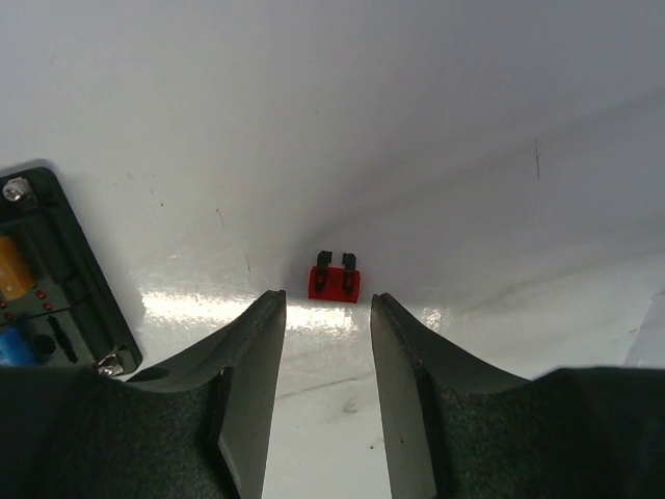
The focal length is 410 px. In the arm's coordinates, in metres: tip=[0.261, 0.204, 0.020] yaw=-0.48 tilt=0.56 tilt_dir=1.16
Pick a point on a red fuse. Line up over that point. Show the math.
Red fuse: at (330, 283)
Where the gripper would land: (320, 297)
Error right in the picture ~ 0.004 m
Error up in the picture ~ 0.005 m
Picture right, in the arm's axes = (cos(yaw), sin(yaw)) = (cos(-0.48), sin(-0.48)) = (0.887, -0.462)
Picture up, in the arm's axes = (-sin(yaw), cos(yaw)) = (0.462, 0.887)
Move = error right * picture right + error up * picture up = 0.004 * (0.887, -0.462) + 0.005 * (0.462, 0.887) = (0.006, 0.003) m
New position = tip + move = (0.261, 0.204) + (0.006, 0.003) = (0.267, 0.207) m
Length of the move = sqrt(0.006**2 + 0.003**2) = 0.007 m
Lined up already (within 0.02 m)? 0.007 < 0.02, so yes
